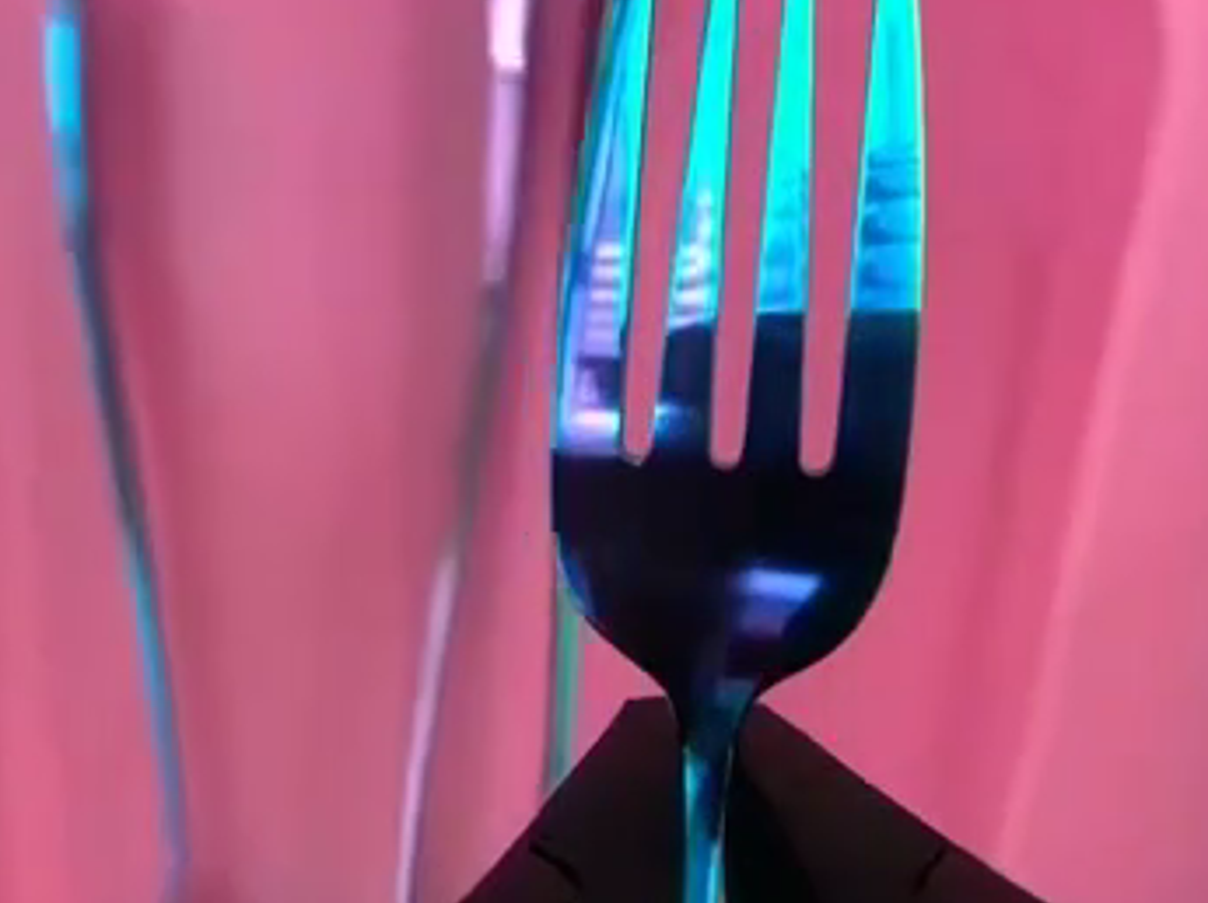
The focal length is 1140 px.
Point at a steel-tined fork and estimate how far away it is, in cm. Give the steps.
Position in the image: (719, 558)
Edge pixels: (553, 527), (892, 551)
Span in pixels = √((892 - 553)² + (551 - 527)²) = 340 px
Physical span ≈ 2.8 cm
Depth = focal length × physical span / span in pixels = 1140 × 2.8 / 340 = 9.4 cm
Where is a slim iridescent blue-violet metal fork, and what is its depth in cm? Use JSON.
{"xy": [68, 26], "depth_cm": 13.3}
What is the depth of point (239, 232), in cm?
14.3
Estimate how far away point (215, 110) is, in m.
0.138
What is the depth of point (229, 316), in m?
0.145
